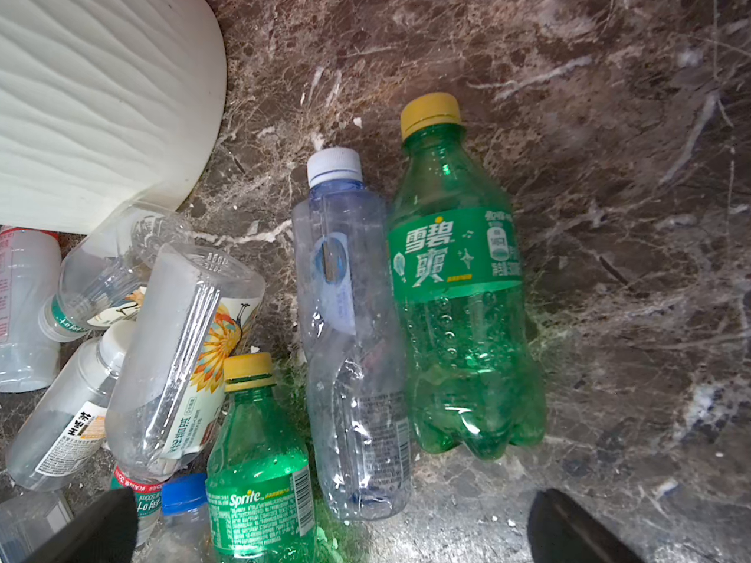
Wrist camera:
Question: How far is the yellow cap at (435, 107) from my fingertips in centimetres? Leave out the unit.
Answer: 17

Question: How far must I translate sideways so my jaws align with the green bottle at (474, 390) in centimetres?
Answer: right 6

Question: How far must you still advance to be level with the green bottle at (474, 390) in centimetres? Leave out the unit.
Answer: 7

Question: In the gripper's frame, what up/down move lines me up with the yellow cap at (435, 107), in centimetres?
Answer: up 7

